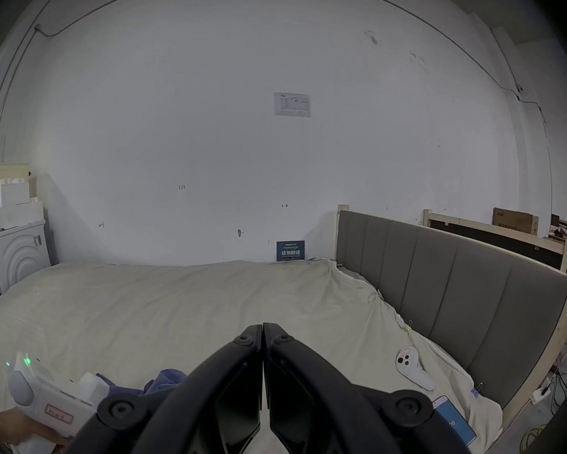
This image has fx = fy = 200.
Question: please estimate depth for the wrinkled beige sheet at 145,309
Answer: 57.3 centimetres.

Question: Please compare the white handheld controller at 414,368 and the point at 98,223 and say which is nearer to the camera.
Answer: The white handheld controller at 414,368.

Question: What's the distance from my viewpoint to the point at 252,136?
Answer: 110.4 centimetres.

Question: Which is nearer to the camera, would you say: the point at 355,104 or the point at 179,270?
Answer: The point at 179,270.

